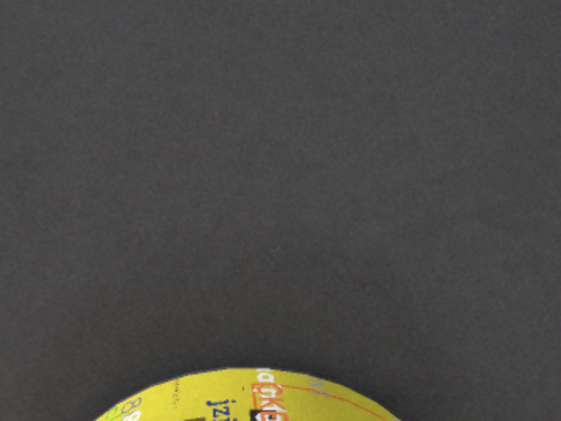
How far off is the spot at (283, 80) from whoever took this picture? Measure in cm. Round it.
It's about 10 cm away.

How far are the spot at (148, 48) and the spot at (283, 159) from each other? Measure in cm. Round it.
They're about 3 cm apart.

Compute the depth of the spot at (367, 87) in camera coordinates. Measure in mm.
106 mm.

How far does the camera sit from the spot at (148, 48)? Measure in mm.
The camera is 99 mm from the spot at (148, 48).

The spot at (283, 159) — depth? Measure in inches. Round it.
Close to 4 in.

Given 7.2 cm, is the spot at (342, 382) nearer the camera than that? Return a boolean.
False

